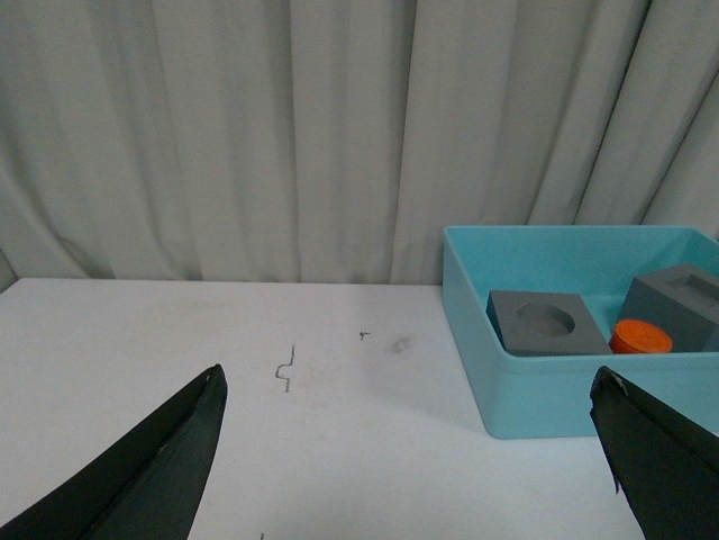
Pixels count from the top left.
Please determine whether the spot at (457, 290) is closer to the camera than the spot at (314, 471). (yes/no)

no

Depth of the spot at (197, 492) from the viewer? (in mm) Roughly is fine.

Its depth is about 87 mm.

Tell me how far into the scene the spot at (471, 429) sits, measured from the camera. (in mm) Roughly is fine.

The camera is 401 mm from the spot at (471, 429).

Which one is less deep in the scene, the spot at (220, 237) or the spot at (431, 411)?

The closer one is the spot at (431, 411).

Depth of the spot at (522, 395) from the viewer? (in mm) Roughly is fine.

356 mm from the camera.

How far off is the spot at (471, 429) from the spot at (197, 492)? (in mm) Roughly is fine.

approx 353 mm

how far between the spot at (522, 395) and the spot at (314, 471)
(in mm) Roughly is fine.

Estimated: 179 mm.

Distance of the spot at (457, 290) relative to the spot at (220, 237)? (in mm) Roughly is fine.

Estimated: 294 mm.

